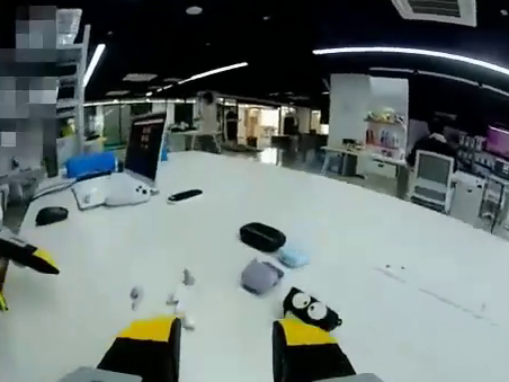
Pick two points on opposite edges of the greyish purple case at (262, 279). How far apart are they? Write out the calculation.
Actual size ≈ 4.8 cm
Edges: (245, 266), (272, 287)
Apparent size = √((272 - 245)² + (287 - 266)²) = 34 px
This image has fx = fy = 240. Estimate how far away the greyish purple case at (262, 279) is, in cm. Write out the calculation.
Depth = focal length · actual size / apparent size = 240 · 4.8 / 34 = 33.9 cm
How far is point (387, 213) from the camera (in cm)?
61.4
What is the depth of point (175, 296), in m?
0.294
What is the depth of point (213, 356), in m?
0.211
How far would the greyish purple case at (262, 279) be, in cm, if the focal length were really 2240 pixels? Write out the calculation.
Depth = focal length · actual size / apparent size = 2240 · 4.8 / 34 = 316.2 cm
